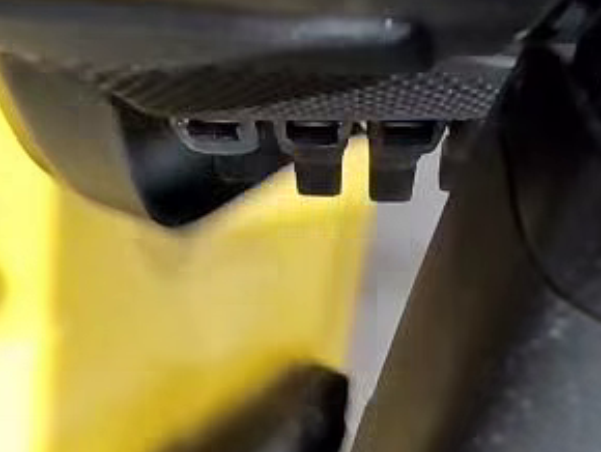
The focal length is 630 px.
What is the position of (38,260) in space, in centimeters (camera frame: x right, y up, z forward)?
(-8.4, -1.1, 21.6)

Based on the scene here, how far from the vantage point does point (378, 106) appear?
0.290 ft

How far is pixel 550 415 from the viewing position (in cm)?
6.5

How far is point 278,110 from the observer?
90 millimetres

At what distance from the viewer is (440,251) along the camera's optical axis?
74 millimetres

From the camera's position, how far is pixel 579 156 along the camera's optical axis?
0.188ft

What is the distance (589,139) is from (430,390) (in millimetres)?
35

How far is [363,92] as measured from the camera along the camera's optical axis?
83 mm

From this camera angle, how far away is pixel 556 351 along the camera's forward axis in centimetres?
6.2

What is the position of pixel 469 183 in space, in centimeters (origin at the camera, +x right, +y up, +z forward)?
(1.9, 0.5, 7.0)

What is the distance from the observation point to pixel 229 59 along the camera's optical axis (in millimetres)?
70

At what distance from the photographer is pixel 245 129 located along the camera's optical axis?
0.12 metres

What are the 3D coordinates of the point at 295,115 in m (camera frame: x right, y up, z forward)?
(-0.001, 0.016, 0.092)

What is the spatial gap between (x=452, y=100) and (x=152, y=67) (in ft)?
0.13
